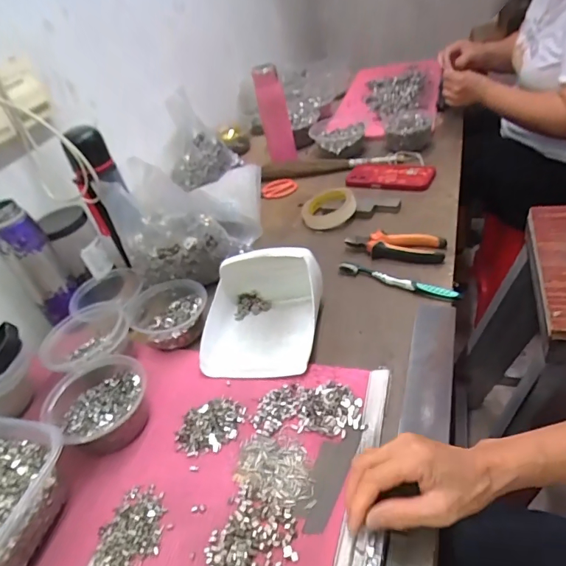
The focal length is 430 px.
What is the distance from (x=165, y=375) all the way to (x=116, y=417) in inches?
3.61

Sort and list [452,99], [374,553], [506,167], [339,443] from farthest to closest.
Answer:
[506,167], [452,99], [339,443], [374,553]

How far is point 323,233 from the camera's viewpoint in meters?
0.789

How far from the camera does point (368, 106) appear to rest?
118.8 centimetres

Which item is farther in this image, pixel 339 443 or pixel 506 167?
pixel 506 167

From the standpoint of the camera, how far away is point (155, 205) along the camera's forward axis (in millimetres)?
679

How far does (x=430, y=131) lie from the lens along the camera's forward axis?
97.6 centimetres

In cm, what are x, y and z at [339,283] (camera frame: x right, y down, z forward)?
(8.7, 0.1, 66.8)

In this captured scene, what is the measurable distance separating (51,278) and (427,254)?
56.2 centimetres

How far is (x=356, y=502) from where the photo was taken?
354 mm

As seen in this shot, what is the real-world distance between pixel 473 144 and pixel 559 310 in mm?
710

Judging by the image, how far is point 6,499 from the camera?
0.418 meters

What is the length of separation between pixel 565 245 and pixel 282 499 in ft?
1.879

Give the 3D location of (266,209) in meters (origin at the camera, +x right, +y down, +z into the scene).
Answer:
(-0.032, -0.143, 0.847)

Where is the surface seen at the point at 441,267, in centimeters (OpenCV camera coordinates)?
(23.1, -2.3, 63.4)

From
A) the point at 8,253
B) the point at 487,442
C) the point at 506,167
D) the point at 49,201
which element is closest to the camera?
the point at 487,442

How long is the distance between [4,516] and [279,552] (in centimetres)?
26.1

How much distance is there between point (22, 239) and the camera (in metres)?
0.610

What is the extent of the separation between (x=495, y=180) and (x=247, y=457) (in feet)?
3.525

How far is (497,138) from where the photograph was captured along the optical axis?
1131 millimetres

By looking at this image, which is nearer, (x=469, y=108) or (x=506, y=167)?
(x=469, y=108)

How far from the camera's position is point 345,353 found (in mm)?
549

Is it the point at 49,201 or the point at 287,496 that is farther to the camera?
the point at 49,201
